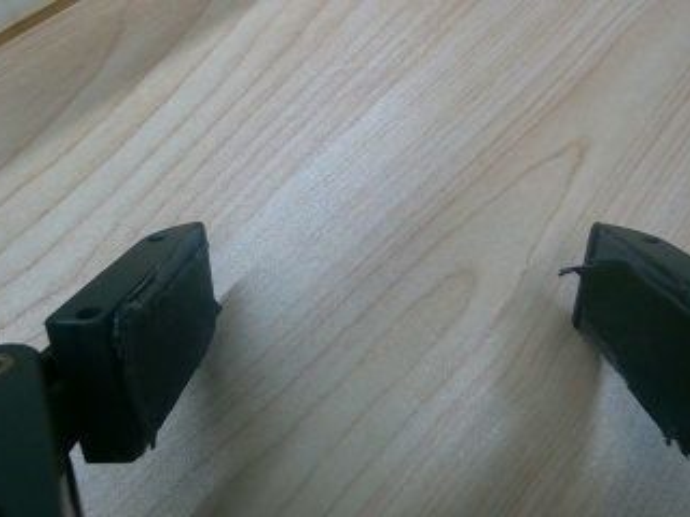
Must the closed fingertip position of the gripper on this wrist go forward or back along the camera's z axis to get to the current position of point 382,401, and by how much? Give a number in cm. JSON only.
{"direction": "back", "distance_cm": 1.7}

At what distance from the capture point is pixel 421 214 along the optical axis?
0.368 ft

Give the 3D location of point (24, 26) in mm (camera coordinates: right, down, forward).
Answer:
(-95, -69, 141)

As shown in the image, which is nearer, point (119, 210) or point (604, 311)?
point (604, 311)

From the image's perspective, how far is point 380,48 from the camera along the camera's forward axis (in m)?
0.136

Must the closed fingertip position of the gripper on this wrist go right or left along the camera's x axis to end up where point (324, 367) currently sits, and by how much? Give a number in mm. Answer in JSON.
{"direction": "left", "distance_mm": 18}

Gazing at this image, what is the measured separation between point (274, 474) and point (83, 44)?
0.433 feet

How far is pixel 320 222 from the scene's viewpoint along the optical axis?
0.366ft

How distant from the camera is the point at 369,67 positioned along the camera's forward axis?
0.132 metres

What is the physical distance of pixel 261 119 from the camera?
12.6cm

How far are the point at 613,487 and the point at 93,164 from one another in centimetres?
13.7

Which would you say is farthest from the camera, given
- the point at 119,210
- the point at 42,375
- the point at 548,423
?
the point at 119,210

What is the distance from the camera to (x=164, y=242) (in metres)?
0.085

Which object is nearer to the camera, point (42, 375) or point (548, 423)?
point (42, 375)

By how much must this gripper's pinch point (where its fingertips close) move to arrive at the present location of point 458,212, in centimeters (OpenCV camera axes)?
(1.4, -1.3, 0.1)

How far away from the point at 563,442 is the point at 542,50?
0.107 meters

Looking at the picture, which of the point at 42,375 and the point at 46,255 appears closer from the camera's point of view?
the point at 42,375

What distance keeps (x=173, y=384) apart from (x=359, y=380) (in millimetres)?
36

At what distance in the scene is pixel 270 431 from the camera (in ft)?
0.304

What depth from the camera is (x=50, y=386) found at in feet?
0.208

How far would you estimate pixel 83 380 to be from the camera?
2.55 inches

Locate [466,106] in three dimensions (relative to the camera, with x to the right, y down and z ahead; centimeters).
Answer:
(3.3, -4.1, 12.6)

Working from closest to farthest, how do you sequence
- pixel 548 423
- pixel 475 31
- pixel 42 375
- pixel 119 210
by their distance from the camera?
pixel 42 375 < pixel 548 423 < pixel 119 210 < pixel 475 31

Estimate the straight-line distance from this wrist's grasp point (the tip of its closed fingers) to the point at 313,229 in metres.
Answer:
0.023

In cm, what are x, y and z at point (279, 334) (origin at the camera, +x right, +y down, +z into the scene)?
(-1.4, 1.6, 10.1)

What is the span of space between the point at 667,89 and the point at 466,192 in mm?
69

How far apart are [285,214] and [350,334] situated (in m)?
0.034
